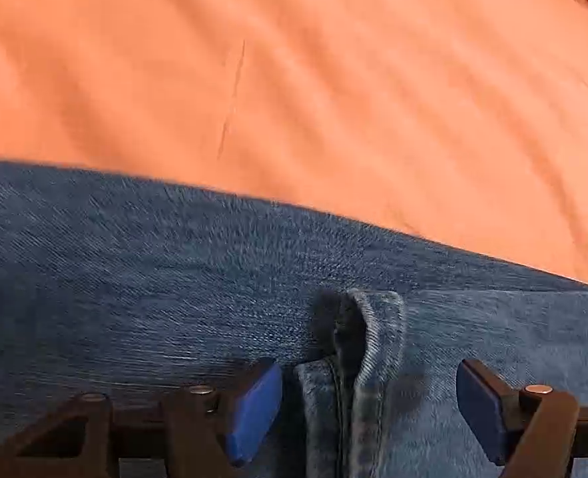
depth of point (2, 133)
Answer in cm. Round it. 18 centimeters
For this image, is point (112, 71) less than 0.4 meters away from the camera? Yes
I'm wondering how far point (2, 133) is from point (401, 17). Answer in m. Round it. 0.27 meters
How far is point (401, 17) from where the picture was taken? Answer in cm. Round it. 32 centimeters
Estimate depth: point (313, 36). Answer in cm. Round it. 27 centimeters
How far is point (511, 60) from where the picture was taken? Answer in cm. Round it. 36 centimeters
